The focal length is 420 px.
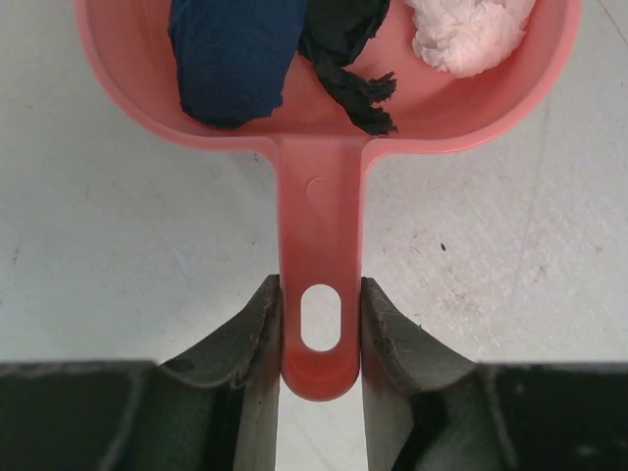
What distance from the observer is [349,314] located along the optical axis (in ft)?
0.441

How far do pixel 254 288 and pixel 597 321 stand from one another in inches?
6.46

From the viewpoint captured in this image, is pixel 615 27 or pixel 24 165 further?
pixel 24 165

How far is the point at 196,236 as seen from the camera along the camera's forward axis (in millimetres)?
216

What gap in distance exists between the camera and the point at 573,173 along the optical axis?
0.580 feet

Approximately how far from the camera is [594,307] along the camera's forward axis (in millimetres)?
187

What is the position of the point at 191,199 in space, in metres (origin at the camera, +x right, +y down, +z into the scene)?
(-0.060, -0.018, 0.212)

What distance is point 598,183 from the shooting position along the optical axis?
0.176 meters

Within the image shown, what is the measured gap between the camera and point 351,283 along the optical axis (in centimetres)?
13.2

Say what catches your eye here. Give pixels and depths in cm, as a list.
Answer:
- pink dustpan (321,226): 12.6 cm

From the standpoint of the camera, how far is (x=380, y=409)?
80mm

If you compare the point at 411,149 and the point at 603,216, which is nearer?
the point at 411,149

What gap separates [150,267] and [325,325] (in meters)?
0.097

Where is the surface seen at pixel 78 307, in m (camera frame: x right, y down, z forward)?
(-0.131, 0.040, 0.239)

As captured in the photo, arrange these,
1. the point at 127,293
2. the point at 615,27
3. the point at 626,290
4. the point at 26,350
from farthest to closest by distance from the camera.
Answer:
the point at 26,350, the point at 127,293, the point at 626,290, the point at 615,27

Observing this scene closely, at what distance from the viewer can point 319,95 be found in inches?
5.40

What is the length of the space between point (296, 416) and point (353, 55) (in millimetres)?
183

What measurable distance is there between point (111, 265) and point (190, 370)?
7.05 inches
